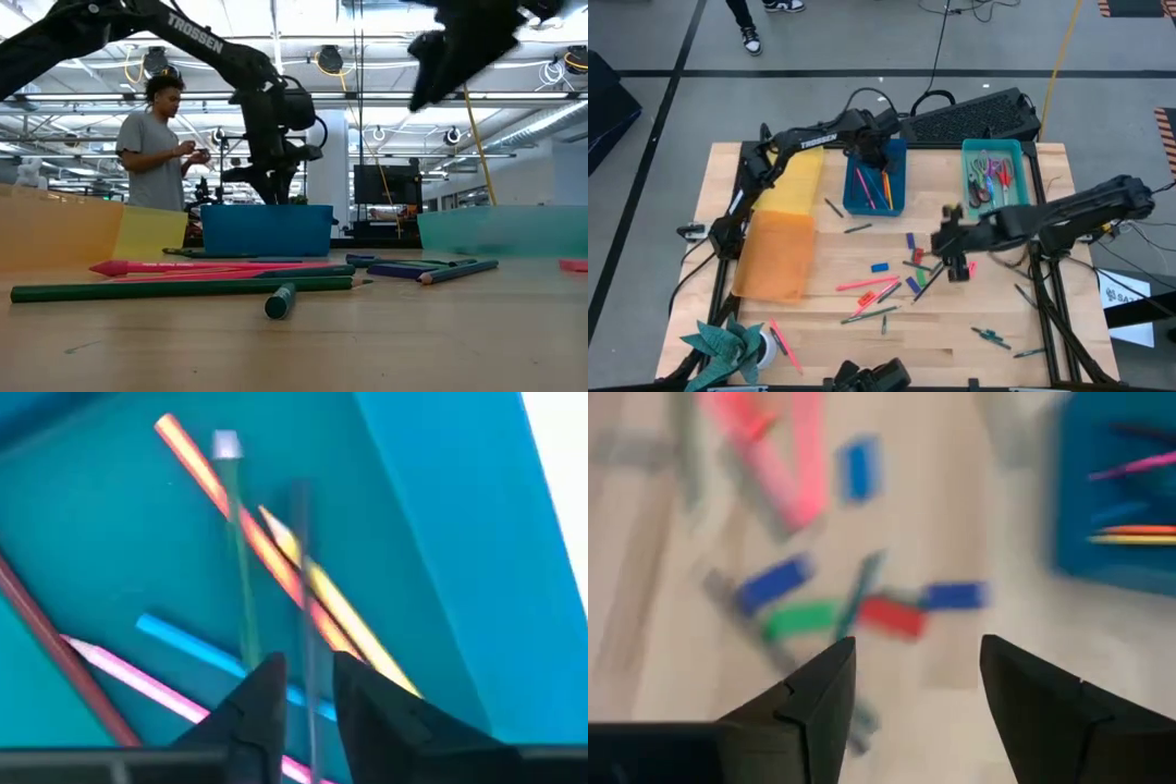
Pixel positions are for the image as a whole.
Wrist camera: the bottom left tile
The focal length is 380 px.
The distance separating the thin grey pencil located at column 304, row 601 from the fingertips is 5 centimeters.
